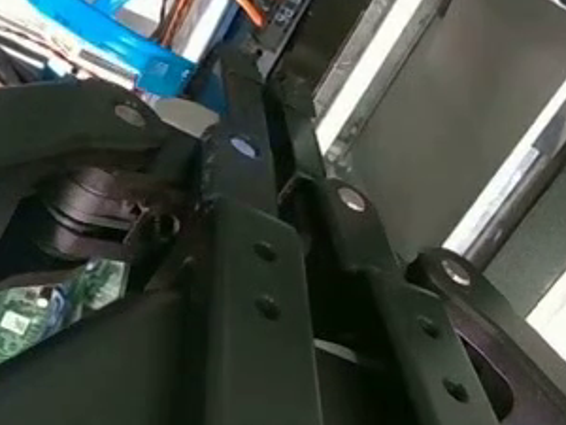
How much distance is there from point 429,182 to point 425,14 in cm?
10.1

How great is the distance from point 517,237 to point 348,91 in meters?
0.053

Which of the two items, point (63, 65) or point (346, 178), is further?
point (346, 178)

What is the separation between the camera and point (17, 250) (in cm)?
10.5

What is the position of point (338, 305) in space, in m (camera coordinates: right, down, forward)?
(0.008, 0.013, 0.110)

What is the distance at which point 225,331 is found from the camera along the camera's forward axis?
0.077 meters

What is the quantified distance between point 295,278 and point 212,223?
0.041 ft

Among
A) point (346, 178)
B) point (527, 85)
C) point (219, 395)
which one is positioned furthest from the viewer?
point (346, 178)

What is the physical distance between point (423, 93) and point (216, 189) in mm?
208

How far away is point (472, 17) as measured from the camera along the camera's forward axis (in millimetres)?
282

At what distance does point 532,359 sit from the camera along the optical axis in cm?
11.1

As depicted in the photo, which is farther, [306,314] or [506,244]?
[506,244]

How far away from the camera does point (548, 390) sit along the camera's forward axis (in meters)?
0.107

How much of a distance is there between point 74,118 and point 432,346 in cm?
5.5

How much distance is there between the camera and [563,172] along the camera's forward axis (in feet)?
0.582

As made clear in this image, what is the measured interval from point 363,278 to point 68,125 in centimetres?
4.5

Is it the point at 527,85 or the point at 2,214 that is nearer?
the point at 2,214

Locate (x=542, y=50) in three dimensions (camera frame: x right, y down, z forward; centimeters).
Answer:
(7.3, -4.6, 21.6)

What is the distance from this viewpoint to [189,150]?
0.120m

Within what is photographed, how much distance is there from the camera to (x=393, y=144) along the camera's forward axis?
1.011 feet

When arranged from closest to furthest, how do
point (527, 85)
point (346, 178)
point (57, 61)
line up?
point (527, 85), point (57, 61), point (346, 178)

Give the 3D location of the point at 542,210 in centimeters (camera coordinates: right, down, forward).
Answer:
(6.0, -0.1, 18.2)

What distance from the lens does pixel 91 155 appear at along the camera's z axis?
0.100 metres
